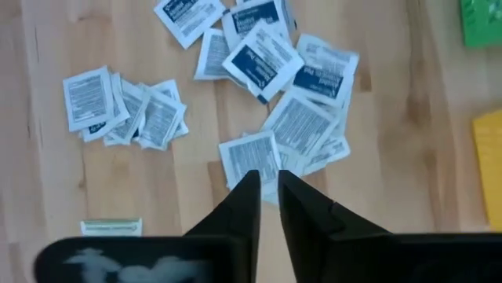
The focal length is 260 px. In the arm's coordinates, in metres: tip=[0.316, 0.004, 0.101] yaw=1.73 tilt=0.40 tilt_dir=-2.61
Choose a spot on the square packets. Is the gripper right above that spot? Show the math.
Square packets: pixel (270, 86)
Where the gripper would land: (280, 164)
Error right in the image ≈ -0.008 m
Error up in the image ≈ 0.064 m
Image right, in the arm's axes = (cos(yaw), sin(yaw)) = (cos(1.73), sin(1.73)) = (-0.159, 0.987)
Image up, in the arm's axes = (-sin(yaw), cos(yaw)) = (-0.987, -0.159)
Move = error right × image right + error up × image up = -0.008 × (-0.159, 0.987) + 0.064 × (-0.987, -0.159) = (-0.062, -0.018) m
Target = tip + move = (0.316, 0.004) + (-0.062, -0.018) = (0.254, -0.014) m
Length of the move = √((-0.062)² + (-0.018)²) = 0.065 m
Lined up (within 0.02 m)? 0.065 ≥ 0.02, so no
